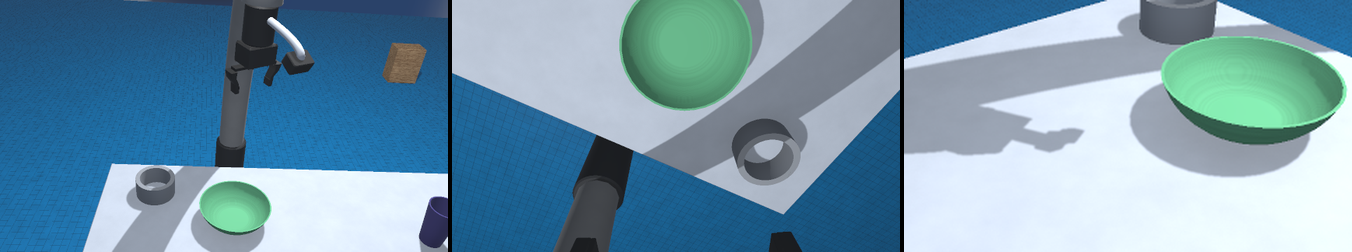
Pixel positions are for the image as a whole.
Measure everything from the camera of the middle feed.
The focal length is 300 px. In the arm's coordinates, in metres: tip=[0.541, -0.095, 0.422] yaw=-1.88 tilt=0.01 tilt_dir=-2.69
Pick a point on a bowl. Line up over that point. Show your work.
Bowl: at (685, 50)
Where the gripper would land: (675, 47)
Gap right in the image ≈ 0.014 m
Gap up in the image ≈ -0.006 m
Image right, in the arm's axes = (cos(yaw), sin(yaw)) = (cos(-1.88), sin(-1.88)) = (-0.304, -0.953)
Image up, in the arm's axes = (-sin(yaw), cos(yaw)) = (0.953, -0.304)
Move = gap right · image right + gap up · image up = 0.014 · (-0.304, -0.953) + (-0.006) · (0.953, -0.304) = (-0.010, -0.012) m
Goal = tip + move = (0.541, -0.095) + (-0.010, -0.012) = (0.531, -0.107) m
Length of the move = √((-0.010)² + (-0.012)²) = 0.016 m
Already lined up (within 0.02 m)? 0.016 < 0.02, so yes
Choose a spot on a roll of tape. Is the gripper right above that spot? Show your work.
Roll of tape: at (771, 167)
Where the gripper would land: (675, 47)
Gap right in the image ≈ 0.155 m
Gap up in the image ≈ -0.203 m
Image right, in the arm's axes = (cos(yaw), sin(yaw)) = (cos(-1.88), sin(-1.88)) = (-0.304, -0.953)
Image up, in the arm's axes = (-sin(yaw), cos(yaw)) = (0.953, -0.304)
Move = gap right · image right + gap up · image up = 0.155 · (-0.304, -0.953) + (-0.203) · (0.953, -0.304) = (-0.241, -0.086) m
Goal = tip + move = (0.541, -0.095) + (-0.241, -0.086) = (0.300, -0.181) m
Length of the move = √((-0.241)² + (-0.086)²) = 0.256 m
Lined up (within 0.02 m)? 0.256 ≥ 0.02, so no
